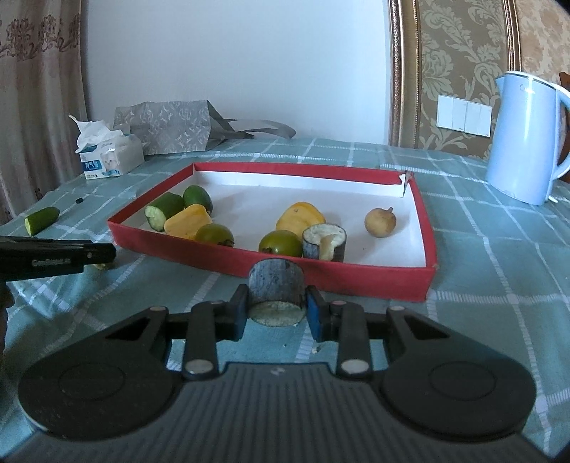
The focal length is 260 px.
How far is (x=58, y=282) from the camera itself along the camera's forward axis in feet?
0.682

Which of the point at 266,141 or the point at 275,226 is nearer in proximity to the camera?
the point at 275,226

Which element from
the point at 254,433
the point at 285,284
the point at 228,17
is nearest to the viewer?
the point at 254,433

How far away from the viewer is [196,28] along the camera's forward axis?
0.693 meters

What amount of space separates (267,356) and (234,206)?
8.30 inches

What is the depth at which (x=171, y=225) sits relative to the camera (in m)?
0.249

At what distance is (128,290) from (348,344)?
208mm

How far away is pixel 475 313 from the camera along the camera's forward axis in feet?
0.522

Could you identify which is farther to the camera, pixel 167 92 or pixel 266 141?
pixel 167 92

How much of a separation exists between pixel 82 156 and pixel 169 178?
343mm

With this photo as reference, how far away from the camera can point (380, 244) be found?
0.244 meters

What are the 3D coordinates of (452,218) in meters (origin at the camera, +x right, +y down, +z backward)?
(0.225, -0.010, -0.287)

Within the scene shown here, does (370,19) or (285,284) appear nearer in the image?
(285,284)

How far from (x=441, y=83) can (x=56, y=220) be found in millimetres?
905

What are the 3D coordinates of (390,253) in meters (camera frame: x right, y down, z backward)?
(0.106, 0.026, -0.230)

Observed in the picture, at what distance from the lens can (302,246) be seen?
0.682ft

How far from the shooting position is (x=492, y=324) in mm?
146

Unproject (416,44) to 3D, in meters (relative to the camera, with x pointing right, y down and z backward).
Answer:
(0.356, -0.463, -0.488)

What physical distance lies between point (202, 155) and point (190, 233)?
350mm

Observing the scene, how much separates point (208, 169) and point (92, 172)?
33.9 cm

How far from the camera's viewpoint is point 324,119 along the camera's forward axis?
75.7 cm

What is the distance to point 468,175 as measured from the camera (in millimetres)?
415

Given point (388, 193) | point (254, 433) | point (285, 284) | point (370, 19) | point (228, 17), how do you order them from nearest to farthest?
point (254, 433) → point (285, 284) → point (388, 193) → point (370, 19) → point (228, 17)
